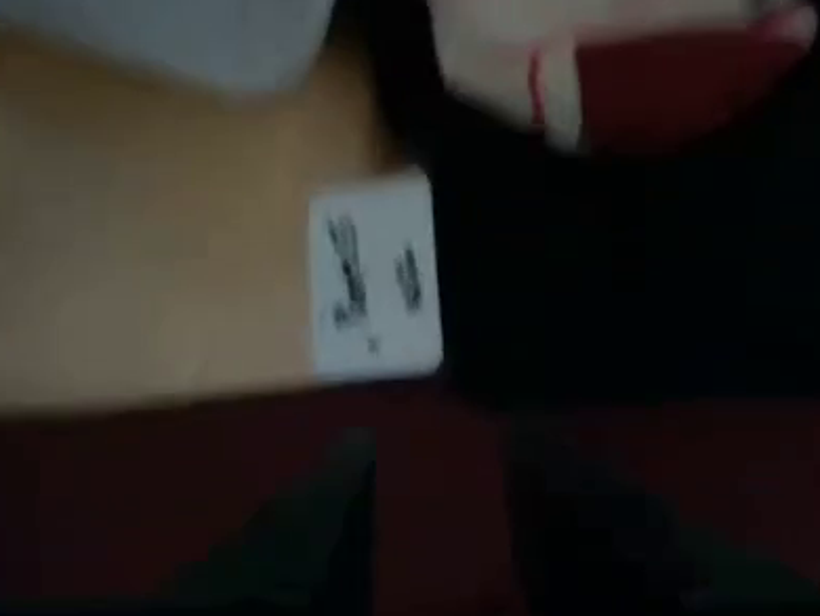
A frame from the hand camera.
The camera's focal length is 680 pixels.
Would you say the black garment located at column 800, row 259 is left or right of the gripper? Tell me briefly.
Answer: Easy: right.
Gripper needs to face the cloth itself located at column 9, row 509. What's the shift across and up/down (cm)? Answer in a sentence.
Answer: Correction is 9.8 cm left and 3.6 cm down.
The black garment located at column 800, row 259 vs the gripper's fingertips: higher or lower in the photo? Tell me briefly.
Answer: In the photo, the black garment located at column 800, row 259 appears higher than the gripper's fingertips.
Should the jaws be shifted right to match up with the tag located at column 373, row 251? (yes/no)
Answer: no
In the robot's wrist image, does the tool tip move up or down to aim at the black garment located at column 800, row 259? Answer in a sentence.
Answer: That's a move up.
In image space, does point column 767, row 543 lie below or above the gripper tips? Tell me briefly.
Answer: Point column 767, row 543 appears below the gripper tips in the photo.
